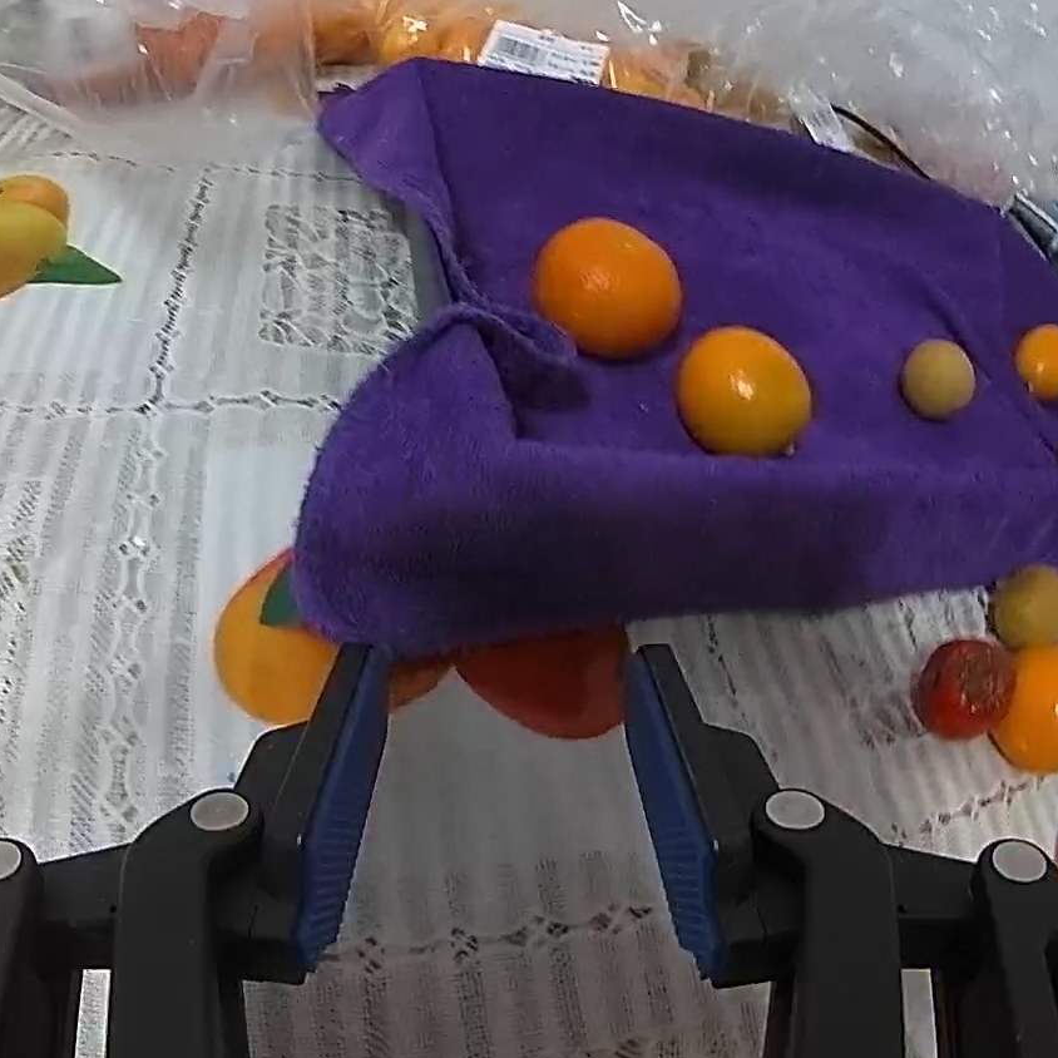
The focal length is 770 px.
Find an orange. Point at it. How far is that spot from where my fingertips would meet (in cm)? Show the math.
Where the fingertips would meet: pixel (502, 669), depth ≈ 13.1 cm
Orange: pixel (604, 280), depth ≈ 19.2 cm
Ahead = object depth - fingertip depth = 19.2 - 13.1 = 6.1 cm
Right of the fingertips ≈ 2.6 cm
Down from the fingertips ≈ -8.3 cm
Total distance = √(ahead² + right² + down²) = √(6.1² + 2.6² + (-8.3)²) = 10.6 cm
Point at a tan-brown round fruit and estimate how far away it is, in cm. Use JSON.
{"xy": [939, 382], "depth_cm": 22.3}
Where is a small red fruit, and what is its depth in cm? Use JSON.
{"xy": [967, 676], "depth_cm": 14.6}
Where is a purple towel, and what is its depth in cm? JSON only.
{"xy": [500, 484], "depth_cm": 13.0}
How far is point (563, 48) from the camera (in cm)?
33.1
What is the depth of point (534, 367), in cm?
16.2
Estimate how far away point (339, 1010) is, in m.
0.10
